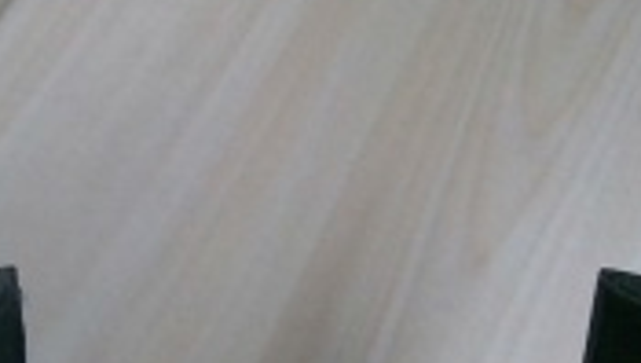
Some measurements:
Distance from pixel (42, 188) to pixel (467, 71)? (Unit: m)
0.116 meters
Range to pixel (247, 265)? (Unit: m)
0.188 meters
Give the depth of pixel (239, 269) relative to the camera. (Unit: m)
0.188 meters
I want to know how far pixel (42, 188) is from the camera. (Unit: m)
0.189 meters
